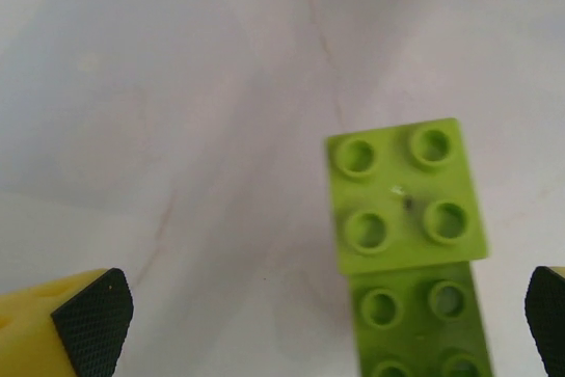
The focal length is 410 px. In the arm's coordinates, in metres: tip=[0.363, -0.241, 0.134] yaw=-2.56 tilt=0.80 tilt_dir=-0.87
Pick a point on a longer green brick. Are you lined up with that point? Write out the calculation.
Longer green brick: at (424, 325)
Going straight down, the gripper lands at: (356, 284)
Error right in the image ≈ 0.021 m
Error up in the image ≈ -0.009 m
Image right, in the arm's axes = (cos(yaw), sin(yaw)) = (cos(-2.56), sin(-2.56)) = (-0.836, -0.549)
Image up, in the arm's axes = (-sin(yaw), cos(yaw)) = (0.549, -0.836)
Move = error right × image right + error up × image up = 0.021 × (-0.836, -0.549) + (-0.009) × (0.549, -0.836) = (-0.022, -0.004) m
Goal = tip + move = (0.363, -0.241) + (-0.022, -0.004) = (0.341, -0.245) m
Length of the move = √((-0.022)² + (-0.004)²) = 0.022 m
Lined up (within 0.02 m)? 0.022 ≥ 0.02, so no
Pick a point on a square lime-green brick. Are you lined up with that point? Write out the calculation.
Square lime-green brick: at (405, 189)
Going straight down, the gripper lands at: (356, 284)
Error right in the image ≈ 0.019 m
Error up in the image ≈ 0.021 m
Image right, in the arm's axes = (cos(yaw), sin(yaw)) = (cos(-2.56), sin(-2.56)) = (-0.836, -0.549)
Image up, in the arm's axes = (-sin(yaw), cos(yaw)) = (0.549, -0.836)
Move = error right × image right + error up × image up = 0.019 × (-0.836, -0.549) + 0.021 × (0.549, -0.836) = (-0.004, -0.028) m
Goal = tip + move = (0.363, -0.241) + (-0.004, -0.028) = (0.359, -0.269) m
Length of the move = √((-0.004)² + (-0.028)²) = 0.028 m
Lined up (within 0.02 m)? 0.028 ≥ 0.02, so no
